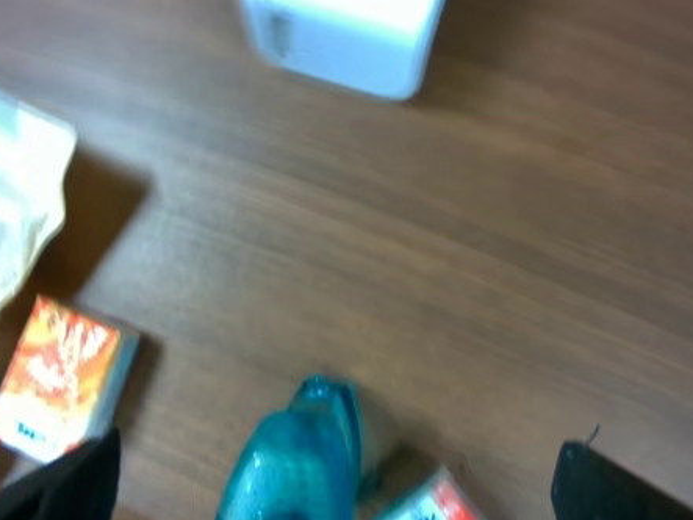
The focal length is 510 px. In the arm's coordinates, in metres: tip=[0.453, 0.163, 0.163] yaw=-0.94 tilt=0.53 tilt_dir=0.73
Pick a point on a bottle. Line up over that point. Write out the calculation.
Bottle: at (301, 476)
Going straight down, the gripper lands at: (354, 375)
Gap right in the picture: about -0.011 m
Gap up in the picture: about -0.013 m
Picture right, in the arm's axes = (cos(yaw), sin(yaw)) = (cos(-0.94), sin(-0.94)) = (0.590, -0.808)
Picture up, in the arm's axes = (-sin(yaw), cos(yaw)) = (0.808, 0.590)
Move = gap right * picture right + gap up * picture up = -0.011 * (0.590, -0.808) + (-0.013) * (0.808, 0.590) = (-0.017, 0.001) m
New position = tip + move = (0.453, 0.163) + (-0.017, 0.001) = (0.436, 0.164) m
Length of the move = sqrt((-0.017)^2 + 0.001^2) = 0.017 m
Already lined up (within 0.02 m)? 0.017 < 0.02, so yes
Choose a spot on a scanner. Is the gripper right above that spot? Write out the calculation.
Scanner: at (343, 35)
Going straight down, the gripper lands at: (354, 375)
Gap right in the picture: about -0.005 m
Gap up in the picture: about 0.159 m
Picture right, in the arm's axes = (cos(yaw), sin(yaw)) = (cos(-0.94), sin(-0.94)) = (0.590, -0.808)
Picture up, in the arm's axes = (-sin(yaw), cos(yaw)) = (0.808, 0.590)
Move = gap right * picture right + gap up * picture up = -0.005 * (0.590, -0.808) + 0.159 * (0.808, 0.590) = (0.126, 0.098) m
New position = tip + move = (0.453, 0.163) + (0.126, 0.098) = (0.579, 0.261) m
Length of the move = sqrt(0.126^2 + 0.098^2) = 0.160 m
Lined up (within 0.02 m)? 0.160 >= 0.02, so no
